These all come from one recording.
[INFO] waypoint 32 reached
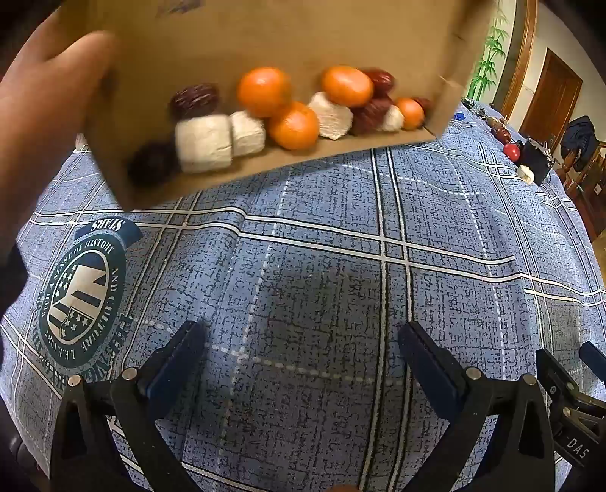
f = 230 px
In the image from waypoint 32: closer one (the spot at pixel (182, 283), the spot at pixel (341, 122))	The spot at pixel (182, 283)
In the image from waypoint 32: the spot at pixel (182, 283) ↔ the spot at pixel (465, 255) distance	18.8 centimeters
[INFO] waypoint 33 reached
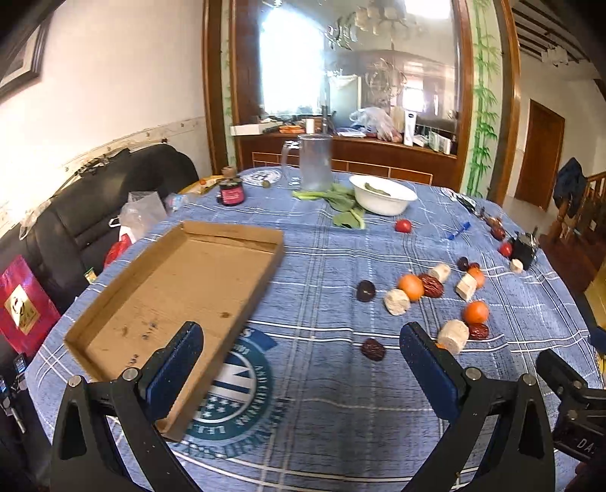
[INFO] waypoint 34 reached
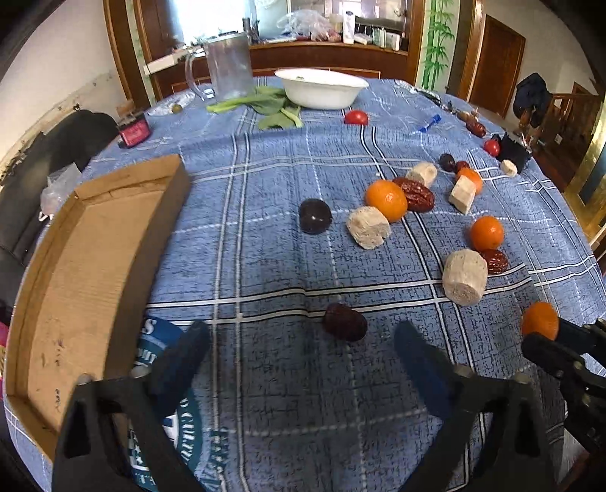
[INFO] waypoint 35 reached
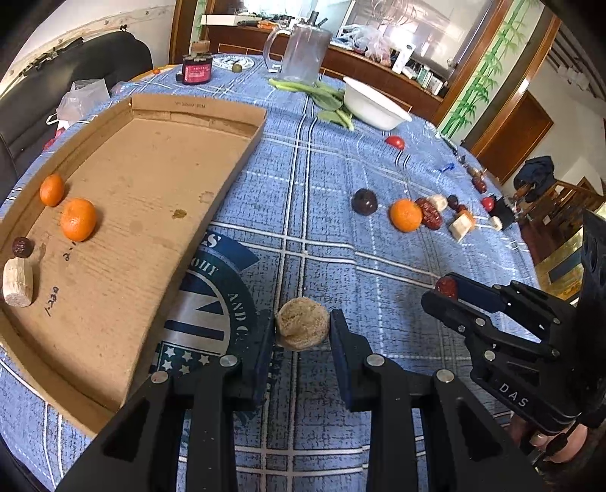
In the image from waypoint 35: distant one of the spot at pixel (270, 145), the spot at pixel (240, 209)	The spot at pixel (270, 145)
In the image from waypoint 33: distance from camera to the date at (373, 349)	21.0 centimeters
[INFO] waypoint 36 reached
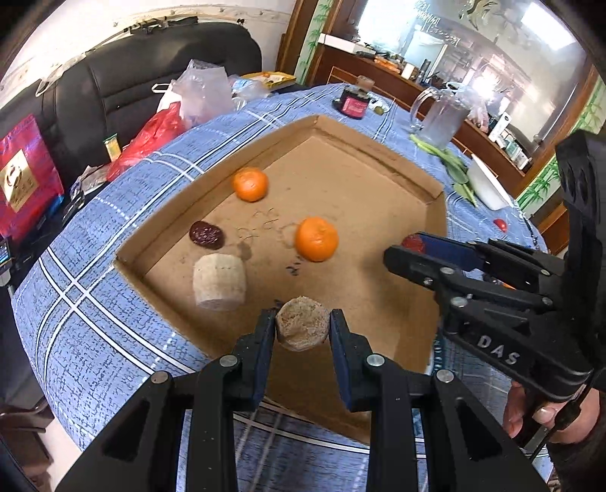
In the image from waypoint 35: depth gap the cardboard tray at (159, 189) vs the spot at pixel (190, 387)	10.6 centimeters
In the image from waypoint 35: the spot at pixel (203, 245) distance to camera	16.0 centimeters
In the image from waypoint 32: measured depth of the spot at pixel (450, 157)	20.5 centimeters
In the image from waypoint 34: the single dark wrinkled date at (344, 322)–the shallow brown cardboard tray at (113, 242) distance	22.8 centimeters
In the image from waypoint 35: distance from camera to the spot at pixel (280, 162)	23.5 centimeters
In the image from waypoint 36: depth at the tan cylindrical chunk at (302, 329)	10.7 centimeters
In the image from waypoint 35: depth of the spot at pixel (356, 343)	8.8 centimeters
